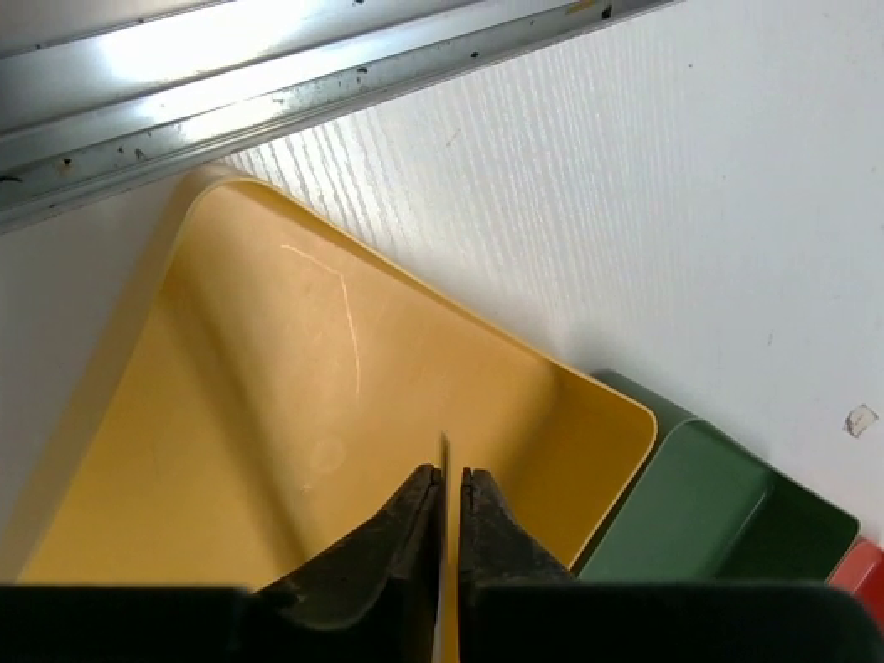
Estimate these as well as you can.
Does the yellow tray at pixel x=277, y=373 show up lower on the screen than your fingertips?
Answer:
nope
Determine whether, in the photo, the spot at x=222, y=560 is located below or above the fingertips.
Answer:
below
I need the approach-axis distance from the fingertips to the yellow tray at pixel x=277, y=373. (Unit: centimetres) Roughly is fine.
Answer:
about 8 centimetres
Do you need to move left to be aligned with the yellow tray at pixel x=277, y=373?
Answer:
yep
